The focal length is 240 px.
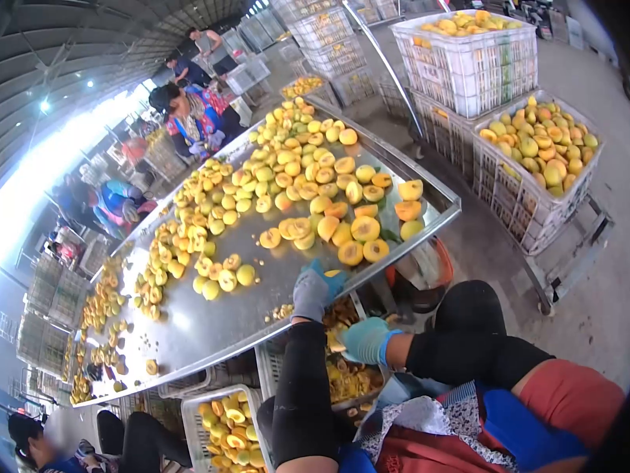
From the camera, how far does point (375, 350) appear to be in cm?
36.6

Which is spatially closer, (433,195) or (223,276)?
(433,195)

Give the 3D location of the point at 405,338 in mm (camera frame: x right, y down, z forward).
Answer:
(147, 163, 346)

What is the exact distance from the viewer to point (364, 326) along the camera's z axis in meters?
0.412

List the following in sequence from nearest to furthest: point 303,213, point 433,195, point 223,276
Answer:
point 433,195
point 223,276
point 303,213

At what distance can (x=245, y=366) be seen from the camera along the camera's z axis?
0.935 m

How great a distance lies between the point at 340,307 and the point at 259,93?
125.48 inches

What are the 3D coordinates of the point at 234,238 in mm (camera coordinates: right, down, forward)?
(-286, 9, 831)

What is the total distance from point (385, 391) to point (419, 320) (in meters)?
0.428

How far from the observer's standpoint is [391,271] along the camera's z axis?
28.94 inches

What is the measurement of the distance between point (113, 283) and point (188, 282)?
2.812 ft

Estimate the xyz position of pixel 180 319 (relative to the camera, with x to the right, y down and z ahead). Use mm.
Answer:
(-450, 287, 698)

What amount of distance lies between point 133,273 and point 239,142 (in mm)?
994

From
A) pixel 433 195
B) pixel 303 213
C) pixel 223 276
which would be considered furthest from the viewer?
pixel 303 213

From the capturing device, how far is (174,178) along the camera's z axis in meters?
2.850

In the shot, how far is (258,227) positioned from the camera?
80.6cm

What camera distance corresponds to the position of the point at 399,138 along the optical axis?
4.100 ft

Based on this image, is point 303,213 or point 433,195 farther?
point 303,213

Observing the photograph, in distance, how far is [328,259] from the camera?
596 millimetres

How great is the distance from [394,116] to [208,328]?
1.550m

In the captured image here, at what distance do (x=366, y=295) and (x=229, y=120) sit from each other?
1.352m

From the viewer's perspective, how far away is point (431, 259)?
701 millimetres
